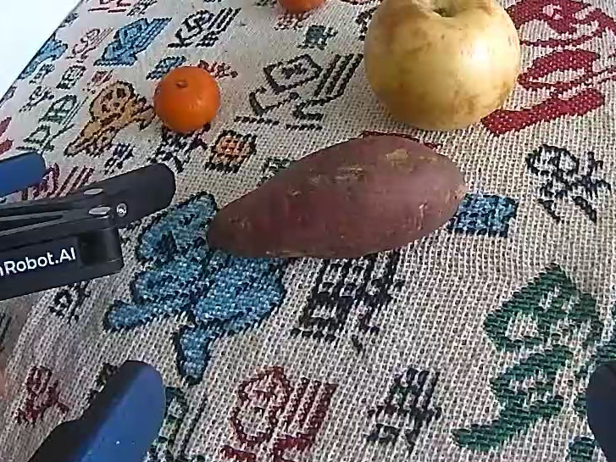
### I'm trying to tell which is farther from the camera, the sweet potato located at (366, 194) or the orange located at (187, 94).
orange

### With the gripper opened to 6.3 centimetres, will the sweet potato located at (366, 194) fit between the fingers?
Yes

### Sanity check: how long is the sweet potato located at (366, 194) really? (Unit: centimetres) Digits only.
9.2

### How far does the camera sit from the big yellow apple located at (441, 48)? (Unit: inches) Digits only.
7.2

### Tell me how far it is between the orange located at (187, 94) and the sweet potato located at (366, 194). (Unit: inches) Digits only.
4.6

